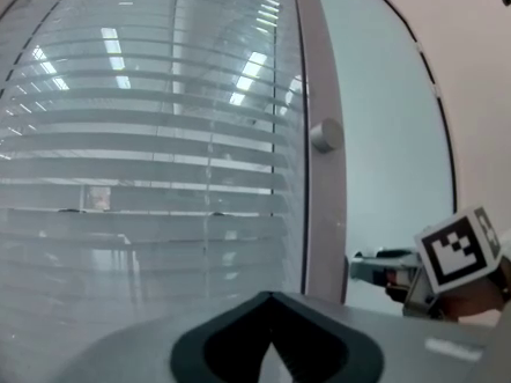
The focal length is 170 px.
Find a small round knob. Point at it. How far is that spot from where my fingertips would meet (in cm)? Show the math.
Where the fingertips would meet: at (272, 288), depth ≈ 11.0 cm
Small round knob: at (325, 134), depth ≈ 14.9 cm
Ahead = object depth - fingertip depth = 14.9 - 11.0 = 3.9 cm
Right of the fingertips ≈ 5.2 cm
Down from the fingertips ≈ -12.2 cm
Total distance = sqrt(ahead^2 + right^2 + down^2) = sqrt(3.9^2 + 5.2^2 + (-12.2)^2) = 13.8 cm
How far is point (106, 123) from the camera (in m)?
0.089
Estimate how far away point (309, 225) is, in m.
0.151
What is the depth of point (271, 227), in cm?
14.5
